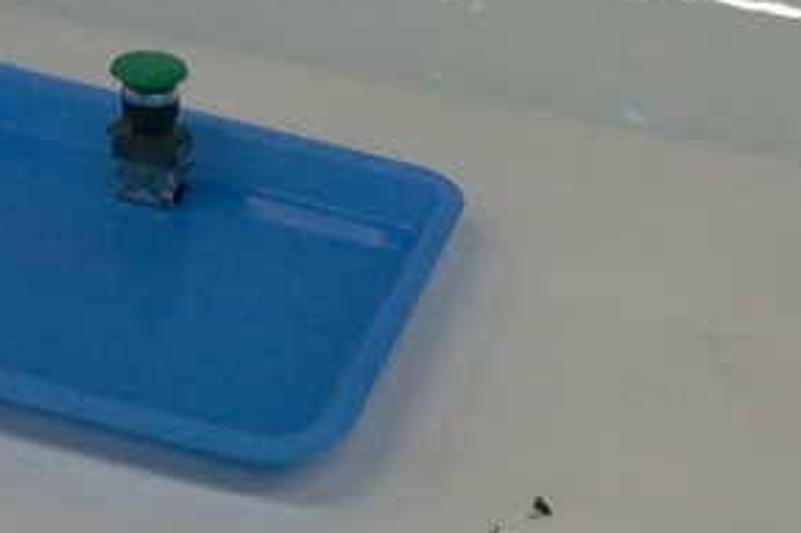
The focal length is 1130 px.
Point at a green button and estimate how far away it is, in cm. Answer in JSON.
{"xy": [152, 73], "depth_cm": 56.8}
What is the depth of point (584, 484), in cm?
49.6
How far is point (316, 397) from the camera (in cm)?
50.6
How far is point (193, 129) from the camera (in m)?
0.630
